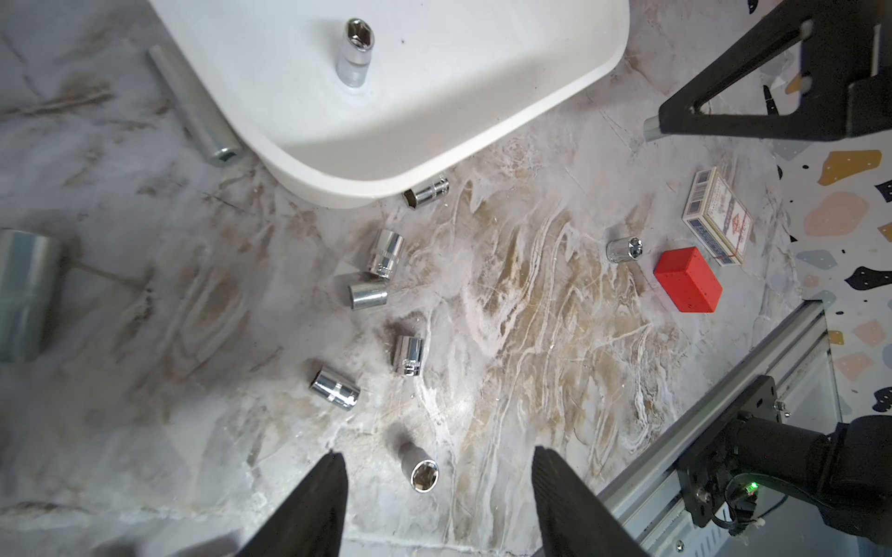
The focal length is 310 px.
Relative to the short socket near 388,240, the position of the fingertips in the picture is lower.
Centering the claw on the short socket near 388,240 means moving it 3 centimetres to the left and 3 centimetres up.
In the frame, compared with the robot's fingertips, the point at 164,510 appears lower.
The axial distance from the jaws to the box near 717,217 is 26 centimetres.
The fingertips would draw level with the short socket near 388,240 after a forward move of 11 centimetres.
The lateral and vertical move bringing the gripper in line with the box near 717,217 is 29 centimetres to the right and 0 centimetres up.
